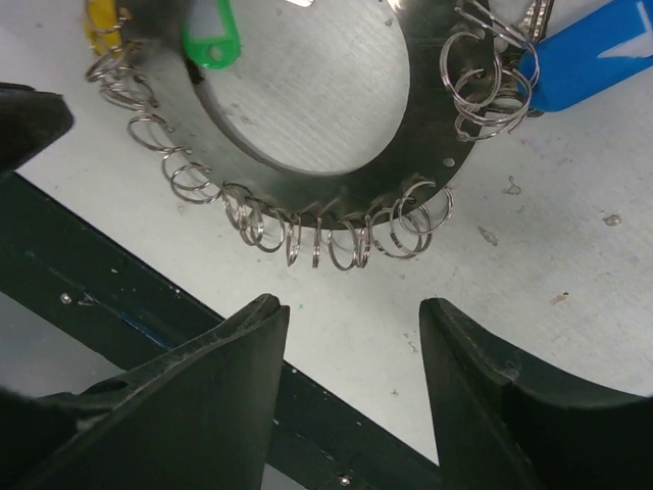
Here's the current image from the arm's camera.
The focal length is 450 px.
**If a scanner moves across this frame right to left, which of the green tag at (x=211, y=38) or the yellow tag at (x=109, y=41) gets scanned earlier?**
the green tag

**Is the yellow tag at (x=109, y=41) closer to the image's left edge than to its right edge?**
yes

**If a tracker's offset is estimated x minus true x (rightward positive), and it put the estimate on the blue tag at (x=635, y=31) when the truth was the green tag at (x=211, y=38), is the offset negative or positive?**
positive

